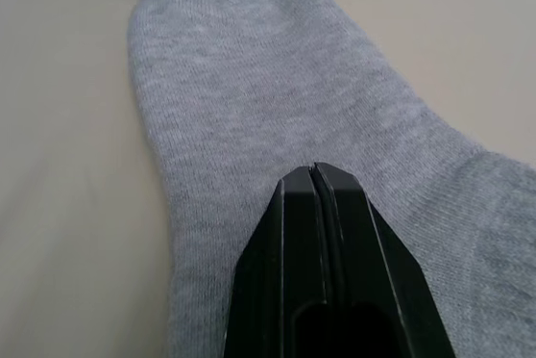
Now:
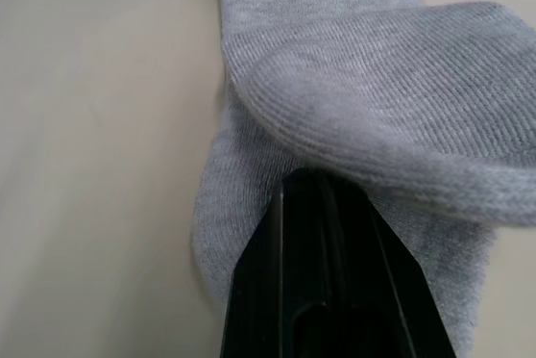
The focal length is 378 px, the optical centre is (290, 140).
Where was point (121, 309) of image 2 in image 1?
out of view
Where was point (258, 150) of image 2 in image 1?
hidden
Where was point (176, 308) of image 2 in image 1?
out of view
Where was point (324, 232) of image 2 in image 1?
on the gripper
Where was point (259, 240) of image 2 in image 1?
on the gripper
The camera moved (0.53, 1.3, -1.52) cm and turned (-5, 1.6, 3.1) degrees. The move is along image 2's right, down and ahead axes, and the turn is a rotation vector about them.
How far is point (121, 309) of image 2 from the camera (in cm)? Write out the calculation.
Same point in image 1: out of view, so can't triangulate
Depth by eye ≈ 9.6 cm
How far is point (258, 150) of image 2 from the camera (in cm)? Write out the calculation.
Same point in image 1: hidden, so can't triangulate
Depth by eye ≈ 10.1 cm
